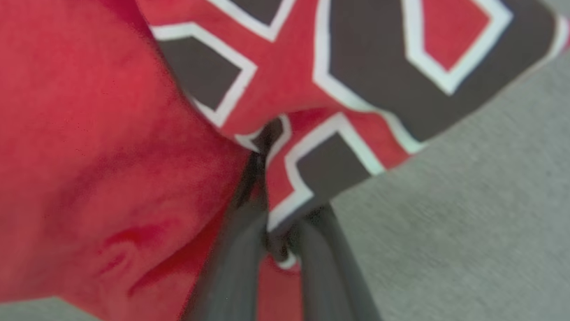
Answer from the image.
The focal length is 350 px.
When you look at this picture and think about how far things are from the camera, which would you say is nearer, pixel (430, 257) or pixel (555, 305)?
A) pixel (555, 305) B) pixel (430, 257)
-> B) pixel (430, 257)
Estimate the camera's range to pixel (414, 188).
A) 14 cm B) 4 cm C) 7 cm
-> A) 14 cm
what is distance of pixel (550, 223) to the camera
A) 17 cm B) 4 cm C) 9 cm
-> A) 17 cm
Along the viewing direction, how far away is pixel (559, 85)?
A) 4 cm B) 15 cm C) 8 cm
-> B) 15 cm
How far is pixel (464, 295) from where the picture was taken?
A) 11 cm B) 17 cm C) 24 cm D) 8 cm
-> B) 17 cm
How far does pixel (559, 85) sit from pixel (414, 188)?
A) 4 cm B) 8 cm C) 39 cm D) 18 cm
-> B) 8 cm
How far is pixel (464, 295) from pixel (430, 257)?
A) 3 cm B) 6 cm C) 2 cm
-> A) 3 cm
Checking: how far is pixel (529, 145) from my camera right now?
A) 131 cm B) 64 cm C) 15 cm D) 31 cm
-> C) 15 cm
